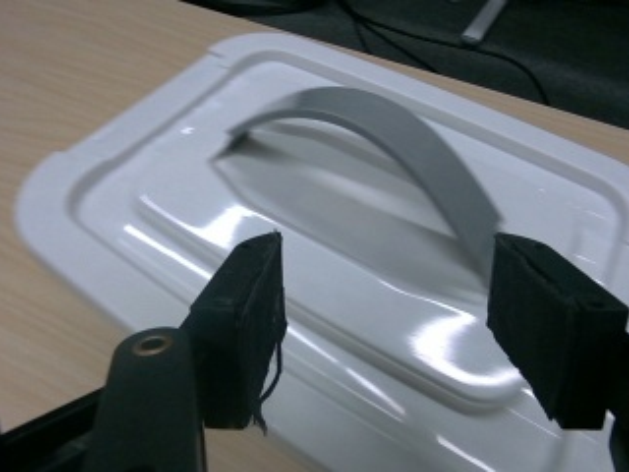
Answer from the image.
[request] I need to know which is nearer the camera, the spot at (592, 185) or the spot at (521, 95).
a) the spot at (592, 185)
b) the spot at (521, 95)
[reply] a) the spot at (592, 185)
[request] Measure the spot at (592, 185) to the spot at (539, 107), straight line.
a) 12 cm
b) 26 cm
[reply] a) 12 cm
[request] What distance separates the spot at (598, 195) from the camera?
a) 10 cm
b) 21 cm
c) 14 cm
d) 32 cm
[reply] d) 32 cm
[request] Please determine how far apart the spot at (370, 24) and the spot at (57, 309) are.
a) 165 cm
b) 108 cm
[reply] a) 165 cm
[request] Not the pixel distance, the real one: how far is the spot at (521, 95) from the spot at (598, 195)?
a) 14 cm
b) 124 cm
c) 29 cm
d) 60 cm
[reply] b) 124 cm
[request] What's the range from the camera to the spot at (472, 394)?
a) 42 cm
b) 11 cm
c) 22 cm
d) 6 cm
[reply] c) 22 cm
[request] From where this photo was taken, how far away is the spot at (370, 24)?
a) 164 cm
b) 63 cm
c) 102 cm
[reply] a) 164 cm
